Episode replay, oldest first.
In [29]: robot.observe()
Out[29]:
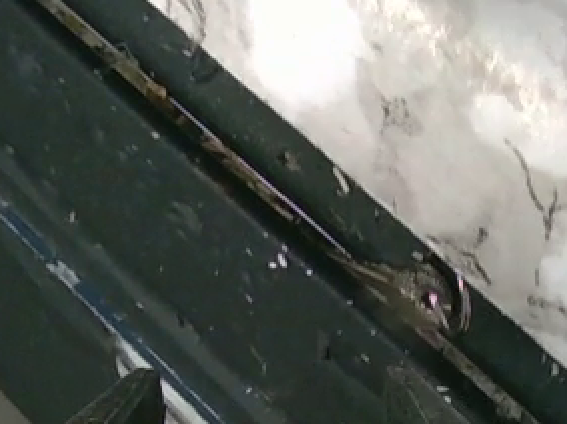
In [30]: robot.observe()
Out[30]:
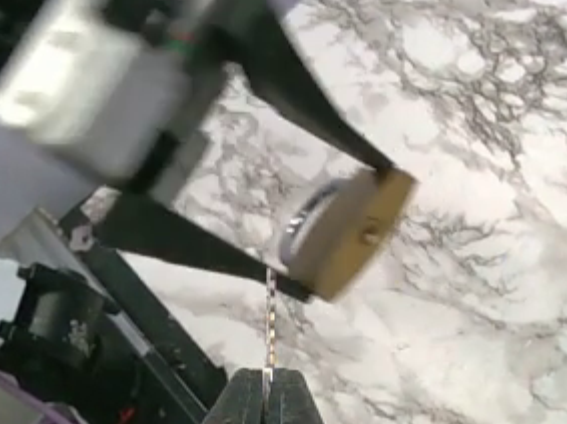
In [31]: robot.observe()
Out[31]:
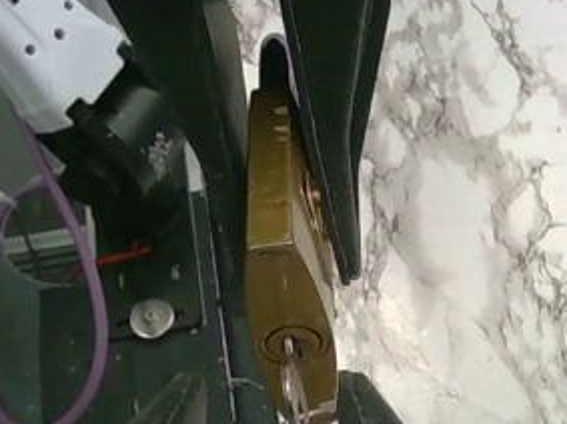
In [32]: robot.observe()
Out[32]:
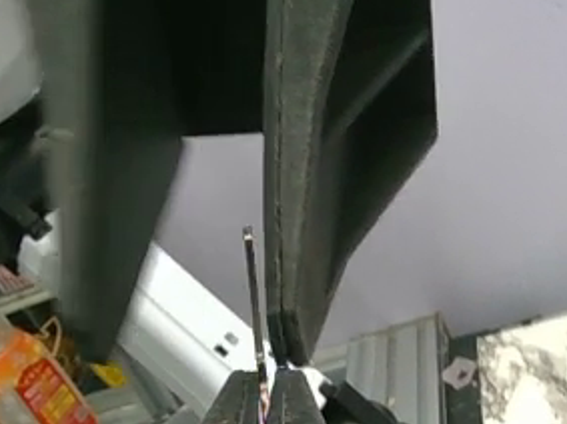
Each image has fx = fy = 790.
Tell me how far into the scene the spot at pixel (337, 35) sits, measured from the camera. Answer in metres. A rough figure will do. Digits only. 0.13
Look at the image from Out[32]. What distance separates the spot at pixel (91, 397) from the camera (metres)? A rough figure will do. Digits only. 0.92
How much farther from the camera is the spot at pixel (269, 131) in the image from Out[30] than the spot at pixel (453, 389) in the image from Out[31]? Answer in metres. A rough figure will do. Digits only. 0.29
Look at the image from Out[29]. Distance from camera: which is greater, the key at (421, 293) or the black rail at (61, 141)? black rail
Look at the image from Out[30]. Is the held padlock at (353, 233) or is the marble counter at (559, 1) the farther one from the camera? marble counter
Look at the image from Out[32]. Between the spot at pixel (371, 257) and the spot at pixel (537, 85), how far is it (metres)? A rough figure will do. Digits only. 0.22
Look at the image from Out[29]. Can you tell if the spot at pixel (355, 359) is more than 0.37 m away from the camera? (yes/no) no
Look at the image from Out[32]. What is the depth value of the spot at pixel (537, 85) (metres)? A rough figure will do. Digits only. 0.64
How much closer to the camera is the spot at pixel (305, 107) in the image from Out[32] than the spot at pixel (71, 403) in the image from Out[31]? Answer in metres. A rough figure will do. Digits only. 0.39
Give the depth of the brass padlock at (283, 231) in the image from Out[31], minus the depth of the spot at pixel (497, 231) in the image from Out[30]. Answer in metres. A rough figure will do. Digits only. -0.46
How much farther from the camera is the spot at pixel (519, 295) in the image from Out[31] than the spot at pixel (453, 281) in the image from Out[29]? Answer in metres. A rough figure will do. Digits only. 0.35
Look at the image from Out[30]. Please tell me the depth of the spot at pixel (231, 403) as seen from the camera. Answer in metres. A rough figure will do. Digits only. 0.12
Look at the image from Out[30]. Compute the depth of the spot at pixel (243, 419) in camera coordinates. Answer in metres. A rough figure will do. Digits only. 0.11
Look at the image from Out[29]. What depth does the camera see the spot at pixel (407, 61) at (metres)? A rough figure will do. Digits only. 0.17
